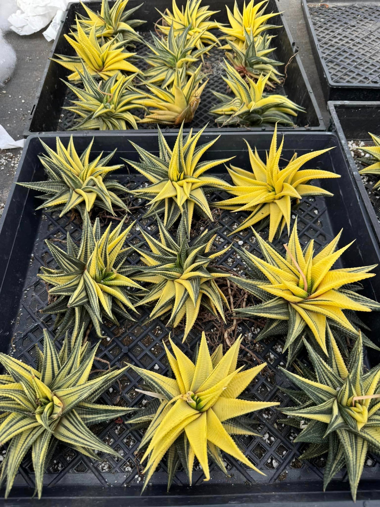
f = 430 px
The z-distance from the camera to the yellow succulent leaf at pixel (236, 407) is 39 centimetres.
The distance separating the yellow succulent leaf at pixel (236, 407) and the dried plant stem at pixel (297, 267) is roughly 15 centimetres.
